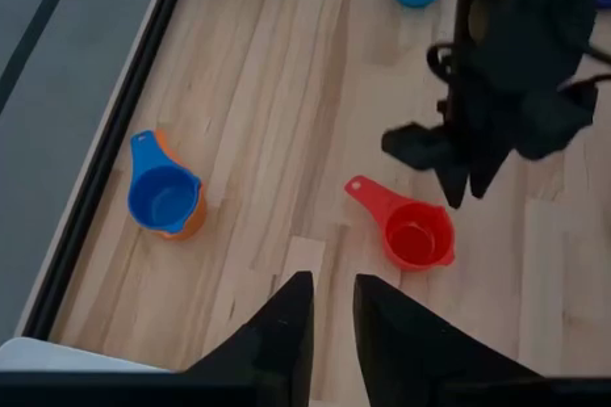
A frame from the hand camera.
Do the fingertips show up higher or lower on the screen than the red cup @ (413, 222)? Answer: lower
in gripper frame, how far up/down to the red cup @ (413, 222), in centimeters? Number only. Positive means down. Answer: 11.8
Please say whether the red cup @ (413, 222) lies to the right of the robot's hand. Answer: yes
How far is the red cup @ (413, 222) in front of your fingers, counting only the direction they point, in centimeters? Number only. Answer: 37.5
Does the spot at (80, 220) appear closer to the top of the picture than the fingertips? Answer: yes
